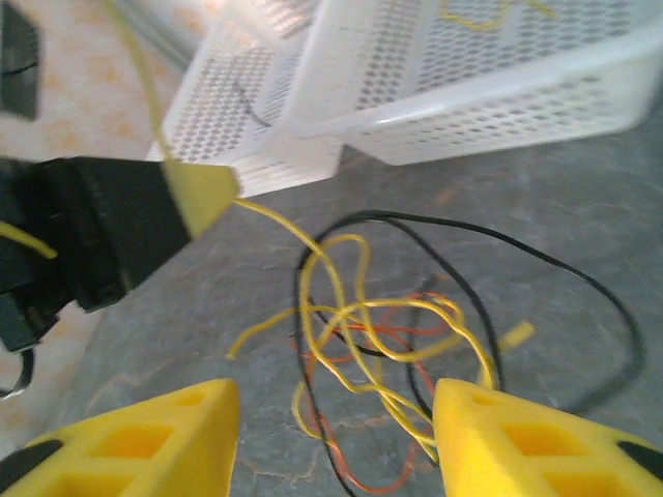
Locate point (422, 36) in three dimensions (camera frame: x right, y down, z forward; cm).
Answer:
(9.1, -22.0, 42.4)

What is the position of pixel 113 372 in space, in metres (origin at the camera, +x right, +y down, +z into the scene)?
(-0.295, 0.168, 0.532)

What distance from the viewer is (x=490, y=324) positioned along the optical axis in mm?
261

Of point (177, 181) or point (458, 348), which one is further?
point (458, 348)

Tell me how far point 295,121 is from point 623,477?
299 millimetres

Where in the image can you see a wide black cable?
(518, 246)

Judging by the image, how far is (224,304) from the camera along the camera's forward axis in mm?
448

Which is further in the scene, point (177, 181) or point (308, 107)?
point (308, 107)

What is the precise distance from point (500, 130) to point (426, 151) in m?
0.06

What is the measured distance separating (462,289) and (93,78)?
719 mm

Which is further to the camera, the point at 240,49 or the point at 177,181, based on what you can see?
the point at 240,49

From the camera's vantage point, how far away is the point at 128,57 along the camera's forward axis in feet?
2.40

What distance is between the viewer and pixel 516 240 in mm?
276

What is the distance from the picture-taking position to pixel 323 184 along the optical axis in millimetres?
431

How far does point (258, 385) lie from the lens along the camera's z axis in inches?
14.35

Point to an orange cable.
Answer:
(341, 462)

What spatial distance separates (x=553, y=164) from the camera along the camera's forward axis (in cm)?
28.4

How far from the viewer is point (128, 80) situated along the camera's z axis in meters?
0.73

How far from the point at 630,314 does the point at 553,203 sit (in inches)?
3.36
